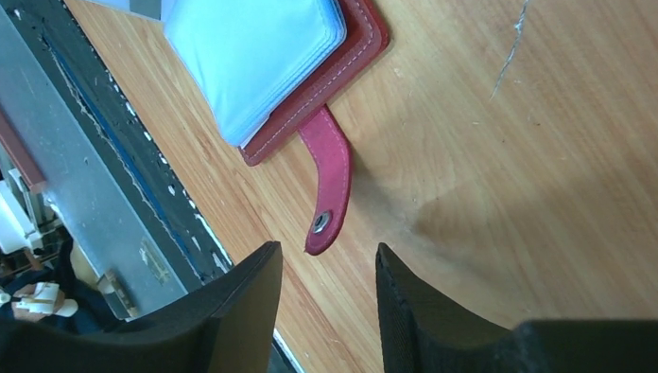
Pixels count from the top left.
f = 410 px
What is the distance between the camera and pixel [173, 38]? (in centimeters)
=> approx. 19.0 cm
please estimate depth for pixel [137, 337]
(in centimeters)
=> approx. 6.3 cm
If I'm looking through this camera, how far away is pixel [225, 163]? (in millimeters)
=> approx. 228 mm
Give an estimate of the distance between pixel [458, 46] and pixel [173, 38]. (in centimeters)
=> approx. 13.7 cm
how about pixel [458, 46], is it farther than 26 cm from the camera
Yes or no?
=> no
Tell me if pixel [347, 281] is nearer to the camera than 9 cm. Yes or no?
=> no
